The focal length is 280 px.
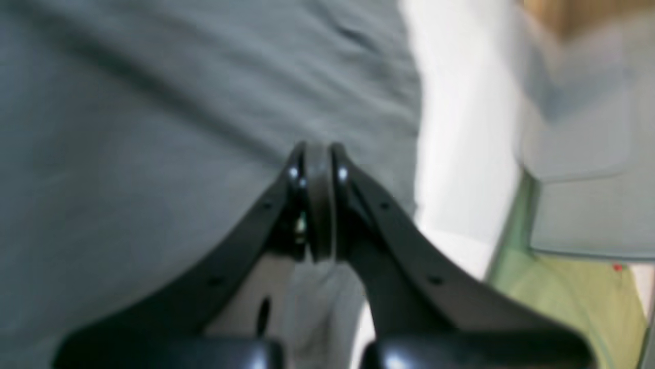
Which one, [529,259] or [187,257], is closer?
[187,257]

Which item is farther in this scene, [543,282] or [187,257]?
[543,282]

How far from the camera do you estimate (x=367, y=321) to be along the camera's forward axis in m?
0.235

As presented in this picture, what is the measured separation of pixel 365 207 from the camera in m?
0.084

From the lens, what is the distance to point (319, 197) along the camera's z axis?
0.309 ft

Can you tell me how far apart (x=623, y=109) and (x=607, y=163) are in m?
0.081

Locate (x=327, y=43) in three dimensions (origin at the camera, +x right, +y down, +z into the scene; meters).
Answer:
(-0.001, -0.124, 0.246)

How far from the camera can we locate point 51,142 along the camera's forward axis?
146mm

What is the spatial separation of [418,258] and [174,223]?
0.157 meters

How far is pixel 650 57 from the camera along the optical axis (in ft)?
1.173

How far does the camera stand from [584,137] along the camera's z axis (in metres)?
0.376

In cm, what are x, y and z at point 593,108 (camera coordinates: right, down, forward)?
(36.8, -10.6, 38.4)

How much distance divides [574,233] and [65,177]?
0.474 meters

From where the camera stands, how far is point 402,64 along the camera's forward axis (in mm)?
294

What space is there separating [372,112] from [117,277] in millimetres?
225

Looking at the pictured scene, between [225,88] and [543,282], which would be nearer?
[225,88]

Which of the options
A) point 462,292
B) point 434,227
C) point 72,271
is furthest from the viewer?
point 434,227

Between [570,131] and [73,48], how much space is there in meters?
0.544

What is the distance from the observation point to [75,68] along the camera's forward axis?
15.5 centimetres

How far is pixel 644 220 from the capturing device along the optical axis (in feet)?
0.948

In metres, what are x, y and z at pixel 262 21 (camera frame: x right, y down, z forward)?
(-0.051, -0.126, 0.217)

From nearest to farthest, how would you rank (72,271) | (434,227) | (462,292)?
(462,292) → (72,271) → (434,227)

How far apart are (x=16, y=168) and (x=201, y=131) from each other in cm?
9.1
